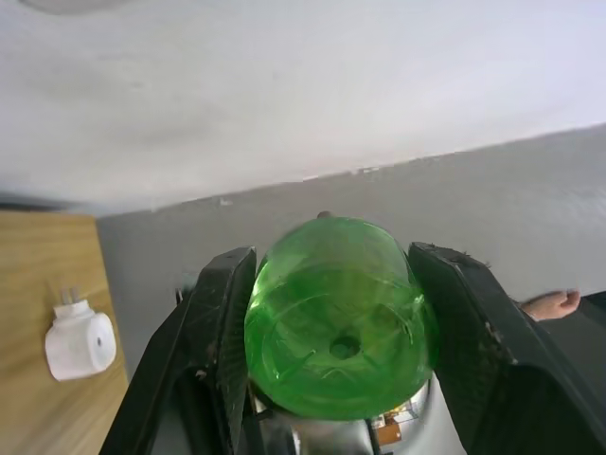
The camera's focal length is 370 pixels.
[request] Is it the mosquito repellent heater located at 80,341 or the surface at 404,50 that's closer to the camera?
[reply] The surface at 404,50.
[request] does the camera sit more than 0.04 metres from the surface at 313,273
True or false?
[reply] True.
[request] Am I right that the surface at 157,157 is closer to the camera than the surface at 354,391, or not? True or false?
[reply] False.
[request] What depth does the camera see the wooden table located at 37,312 at?
[reply] Approximately 0.34 metres.
[request] Depth-wise, which is further back, the surface at 133,68 or the surface at 475,351?
[reply] The surface at 133,68.
[request] distance camera the surface at 99,361
[reply] Approximately 0.36 metres.
